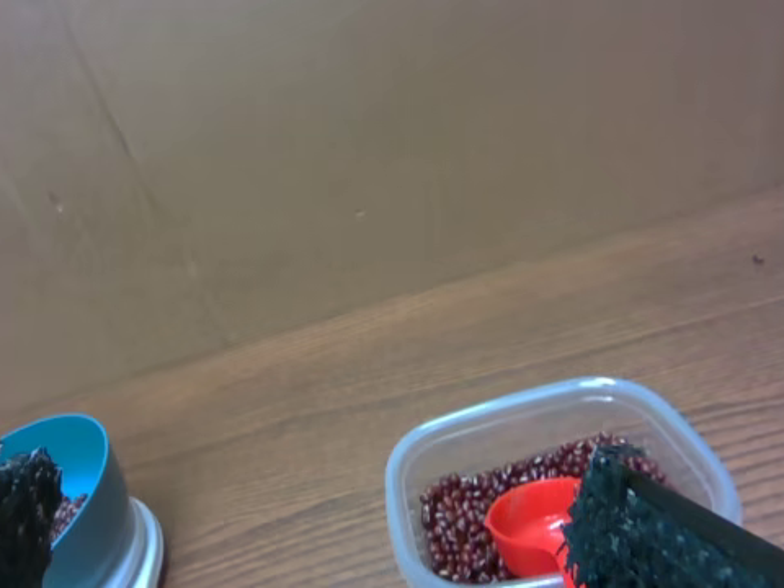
the scoop at pixel (526, 516) camera distance: 0.29 m
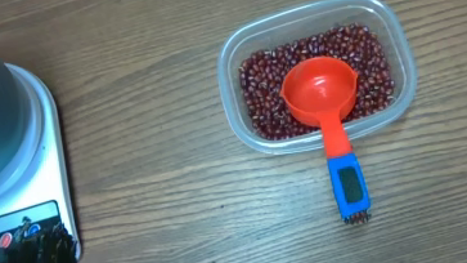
the blue grip at pixel (344, 166) camera distance: 0.31 m
